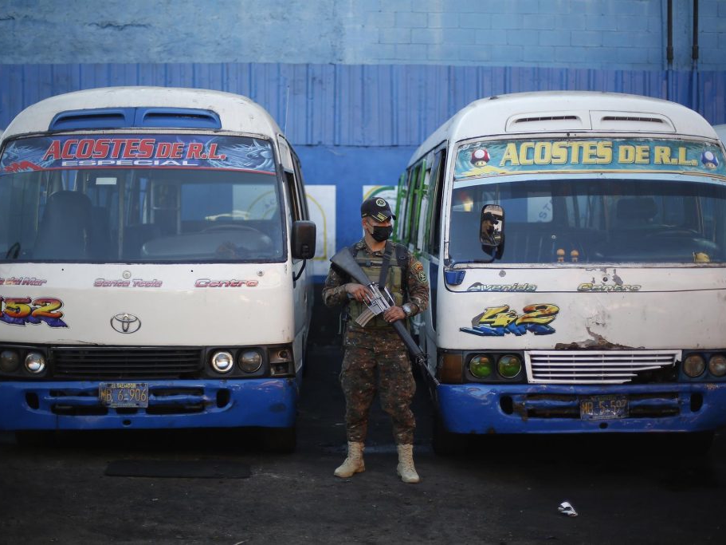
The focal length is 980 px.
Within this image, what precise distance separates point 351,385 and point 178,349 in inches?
45.2

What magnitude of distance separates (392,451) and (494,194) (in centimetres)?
209

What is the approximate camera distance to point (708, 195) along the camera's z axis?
21.3 ft

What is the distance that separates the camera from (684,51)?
14.4 m

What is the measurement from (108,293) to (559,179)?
3051mm

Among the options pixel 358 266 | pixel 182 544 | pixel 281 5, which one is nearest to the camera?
pixel 182 544

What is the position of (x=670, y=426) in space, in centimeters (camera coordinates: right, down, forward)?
(196, 98, 622)

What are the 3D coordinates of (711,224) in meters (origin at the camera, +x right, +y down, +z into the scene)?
(2.32, -0.32, 6.49)

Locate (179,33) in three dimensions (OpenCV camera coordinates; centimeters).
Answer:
(-263, -343, 1403)

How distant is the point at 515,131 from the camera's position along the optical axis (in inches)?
261

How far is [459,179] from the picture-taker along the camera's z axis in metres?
6.56

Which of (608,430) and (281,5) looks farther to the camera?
(281,5)

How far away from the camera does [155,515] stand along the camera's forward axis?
5531mm

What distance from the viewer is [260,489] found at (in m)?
6.11

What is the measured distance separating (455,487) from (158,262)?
7.94ft

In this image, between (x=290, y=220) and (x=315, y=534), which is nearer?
(x=315, y=534)

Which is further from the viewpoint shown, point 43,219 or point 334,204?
point 334,204

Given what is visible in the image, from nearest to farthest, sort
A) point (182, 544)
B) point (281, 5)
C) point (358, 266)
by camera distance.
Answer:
point (182, 544) < point (358, 266) < point (281, 5)

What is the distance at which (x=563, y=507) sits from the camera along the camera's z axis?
5.75 m

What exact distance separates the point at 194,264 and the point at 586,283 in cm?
254

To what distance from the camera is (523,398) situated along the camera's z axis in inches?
244

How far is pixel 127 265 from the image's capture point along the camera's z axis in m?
6.40

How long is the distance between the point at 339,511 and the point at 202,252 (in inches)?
78.2
